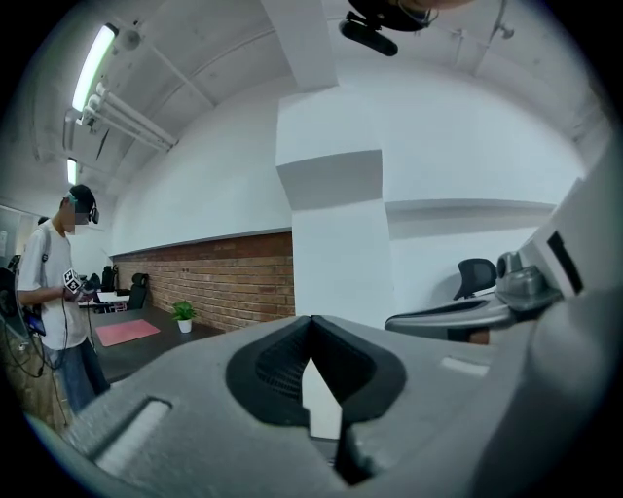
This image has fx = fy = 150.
Input: Judge whether the brick wall at (225, 276) lies more than 60 inches away from the camera.
Options: No | Yes
Output: No
Input: Judge whether the point at (396, 151) lies more than 60 inches away from the camera.
Options: No | Yes
Output: No
Input: Judge whether the point at (300, 166) lies more than 10 inches away from the camera.
Options: No | Yes
Output: Yes
Input: Judge whether the point at (363, 274) lies more than 50 inches away from the camera.
Options: No | Yes
Output: No
Input: Judge whether the point at (437, 249) lies more than 40 inches away from the camera.
Options: Yes | No
Output: No
Input: Judge whether the point at (203, 337) lies more than 20 inches away from the camera.
Options: No | Yes
Output: Yes
Input: Tell me the distance from the camera to the point at (275, 133).
Options: 33 inches | 9 inches | 17 inches
Output: 33 inches
